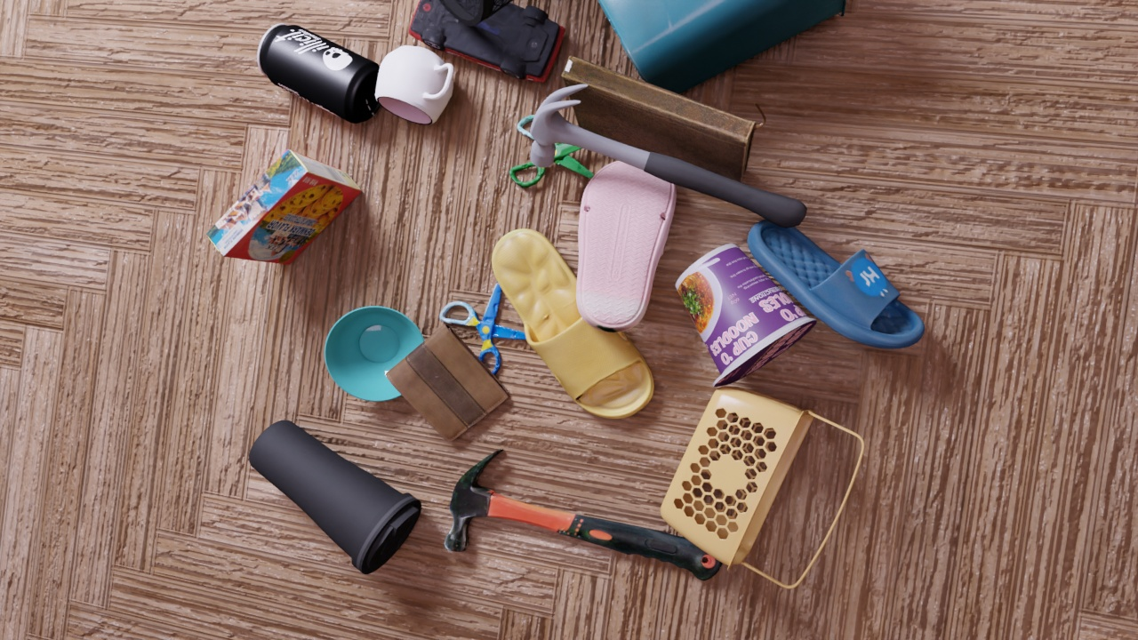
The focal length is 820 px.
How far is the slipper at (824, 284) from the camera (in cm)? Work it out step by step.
Edge pixels: (763, 220), (897, 348)
Physical span across the line of sight ~ 19.9 cm
Span in the image = sqrt((897 - 763)**2 + (348 - 220)**2) = 185 px
Distance from the camera = focal length * physical span / span in the image = 820 * 19.9 / 185 = 88.2 cm
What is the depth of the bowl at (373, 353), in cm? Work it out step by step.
Edge pixels: (324, 342), (423, 342)
Physical span across the line of sight ~ 12.2 cm
Span in the image = 423 - 324 = 99 px
Distance from the camera = focal length * physical span / span in the image = 820 * 12.2 / 99 = 101.1 cm
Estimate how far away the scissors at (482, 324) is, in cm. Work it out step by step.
Edge pixels: (441, 309), (500, 369)
Physical span across the line of sight ~ 10.5 cm
Span in the image = sqrt((500 - 441)**2 + (369 - 309)**2) = 84 px
Distance from the camera = focal length * physical span / span in the image = 820 * 10.5 / 84 = 102.5 cm
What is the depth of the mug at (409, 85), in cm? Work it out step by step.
Edge pixels: (375, 85), (453, 86)
Physical span across the line of sight ~ 9.4 cm
Span in the image = sqrt((453 - 375)**2 + (86 - 85)**2) = 78 px
Distance from the camera = focal length * physical span / span in the image = 820 * 9.4 / 78 = 98.8 cm
